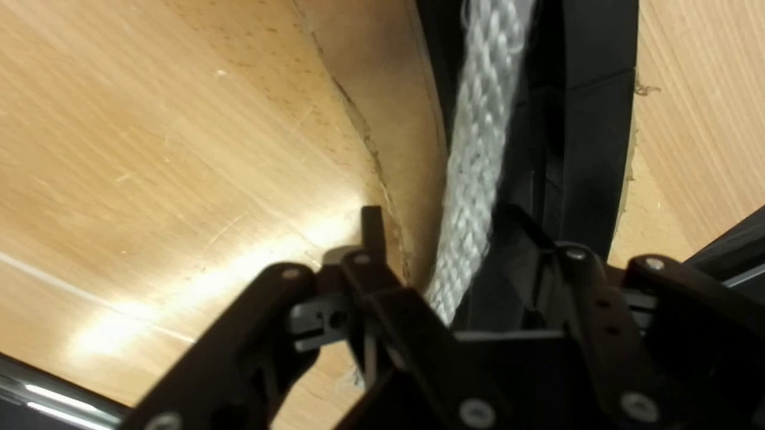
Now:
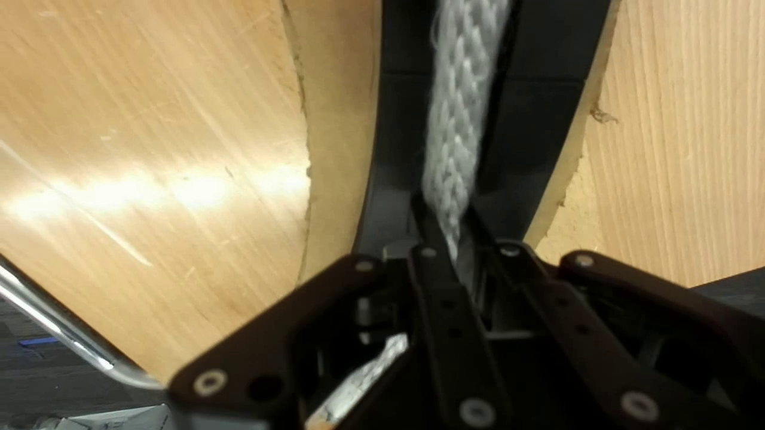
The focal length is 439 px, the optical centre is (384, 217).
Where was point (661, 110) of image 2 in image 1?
[677, 62]
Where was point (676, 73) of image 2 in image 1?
[680, 25]
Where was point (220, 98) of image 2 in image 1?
[286, 195]
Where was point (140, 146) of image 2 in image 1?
[226, 261]
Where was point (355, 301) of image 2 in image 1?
on the gripper
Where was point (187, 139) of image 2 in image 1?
[266, 240]
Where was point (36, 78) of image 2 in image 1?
[125, 235]
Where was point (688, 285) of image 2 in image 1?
[757, 207]
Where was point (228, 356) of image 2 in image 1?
on the gripper
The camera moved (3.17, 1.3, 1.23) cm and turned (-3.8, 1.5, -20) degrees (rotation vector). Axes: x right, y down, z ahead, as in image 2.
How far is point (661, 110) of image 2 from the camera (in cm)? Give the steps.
Same point in image 1: (677, 62)
Lens distortion: small
Without the rotation = (677, 62) rotated by (3.8, -1.5, 20) degrees = (706, 141)
Disparity in x = 706 - 661 = 45 px
Pixels from centre = 706 - 384 = 322 px
Depth = (focal length * move right - pixels from centre * move ahead) / disparity = (439 * 3.17 - 322 * 1.23) / 45 = (1391.63 - 396.06) / 45 = 995.57 / 45 = 22.1 cm
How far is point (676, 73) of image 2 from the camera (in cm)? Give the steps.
Same point in image 1: (680, 25)
Lens distortion: small
Without the rotation = (680, 25) rotated by (3.8, -1.5, 20) degrees = (723, 107)
Disparity in x = 723 - 676 = 47 px
Pixels from centre = 723 - 384 = 339 px
Depth = (focal length * move right - pixels from centre * move ahead) / disparity = (439 * 3.17 - 339 * 1.23) / 47 = (1391.63 - 416.97) / 47 = 974.66 / 47 = 20.7 cm
